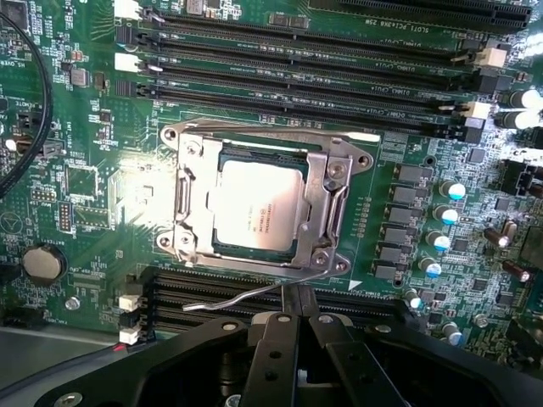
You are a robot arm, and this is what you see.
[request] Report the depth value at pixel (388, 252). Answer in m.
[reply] 0.165 meters.
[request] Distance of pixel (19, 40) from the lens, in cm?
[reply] 15.1 centimeters.
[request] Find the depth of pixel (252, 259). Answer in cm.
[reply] 17.2 centimeters.
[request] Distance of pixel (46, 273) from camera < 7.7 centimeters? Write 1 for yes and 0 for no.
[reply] 0
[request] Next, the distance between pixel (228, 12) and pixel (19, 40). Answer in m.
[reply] 0.097 meters.
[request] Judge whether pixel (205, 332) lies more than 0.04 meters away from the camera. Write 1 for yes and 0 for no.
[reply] 1
